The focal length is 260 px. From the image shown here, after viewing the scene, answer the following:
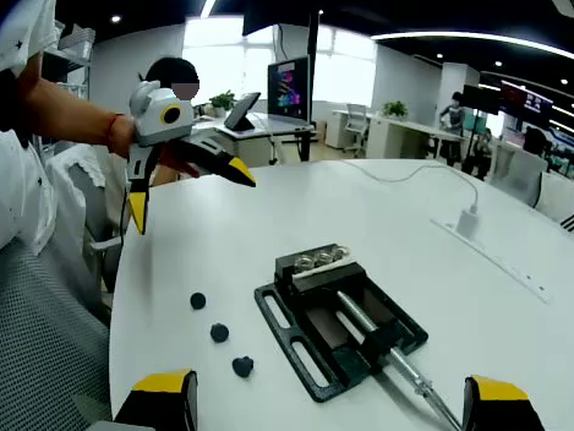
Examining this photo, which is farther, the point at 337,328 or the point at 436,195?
the point at 436,195

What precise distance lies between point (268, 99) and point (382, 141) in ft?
9.12

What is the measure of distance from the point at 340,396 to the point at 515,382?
195mm

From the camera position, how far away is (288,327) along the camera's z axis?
0.24m

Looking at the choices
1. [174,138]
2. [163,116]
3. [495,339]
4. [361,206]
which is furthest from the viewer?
[361,206]

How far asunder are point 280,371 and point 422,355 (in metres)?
0.14

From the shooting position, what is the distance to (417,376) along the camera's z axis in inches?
5.85

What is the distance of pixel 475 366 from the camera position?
0.580 ft

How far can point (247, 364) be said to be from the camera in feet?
0.64

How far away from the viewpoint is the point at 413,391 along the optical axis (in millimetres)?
168

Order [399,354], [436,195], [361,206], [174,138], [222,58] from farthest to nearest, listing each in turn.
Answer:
[222,58] > [436,195] > [361,206] > [174,138] > [399,354]

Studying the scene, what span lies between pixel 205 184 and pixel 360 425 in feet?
1.98

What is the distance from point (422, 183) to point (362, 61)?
15.478ft

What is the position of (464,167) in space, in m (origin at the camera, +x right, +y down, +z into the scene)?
(2.432, -0.774, 2.990)

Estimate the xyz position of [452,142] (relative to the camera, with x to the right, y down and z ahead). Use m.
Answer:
(2.306, -1.144, 3.096)

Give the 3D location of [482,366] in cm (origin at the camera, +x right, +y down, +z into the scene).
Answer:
(19.8, 14.9, 17.4)

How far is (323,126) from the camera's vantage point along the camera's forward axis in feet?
15.07

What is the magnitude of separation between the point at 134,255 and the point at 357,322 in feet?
1.13

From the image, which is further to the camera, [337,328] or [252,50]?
[252,50]

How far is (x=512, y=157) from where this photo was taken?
124.2cm

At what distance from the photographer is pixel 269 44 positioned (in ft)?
12.59

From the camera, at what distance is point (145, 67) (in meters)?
3.27

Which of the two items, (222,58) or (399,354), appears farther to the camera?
(222,58)
